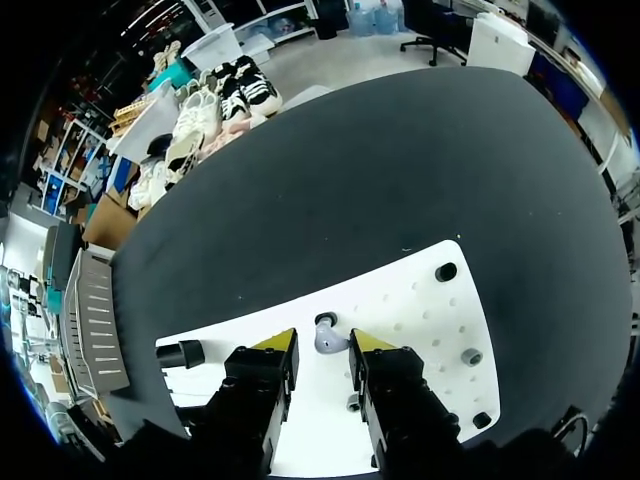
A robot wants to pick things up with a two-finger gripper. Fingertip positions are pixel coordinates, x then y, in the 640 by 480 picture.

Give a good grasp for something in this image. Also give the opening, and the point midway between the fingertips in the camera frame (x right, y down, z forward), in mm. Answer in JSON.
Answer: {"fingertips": [[194, 316], [216, 384]], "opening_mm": 60, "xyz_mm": [-97, 81, 137]}

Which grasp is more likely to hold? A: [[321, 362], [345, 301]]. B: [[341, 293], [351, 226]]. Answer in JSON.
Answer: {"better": "A", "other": "misses"}

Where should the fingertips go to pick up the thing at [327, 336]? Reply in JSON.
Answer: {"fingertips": [[320, 358], [349, 308]]}

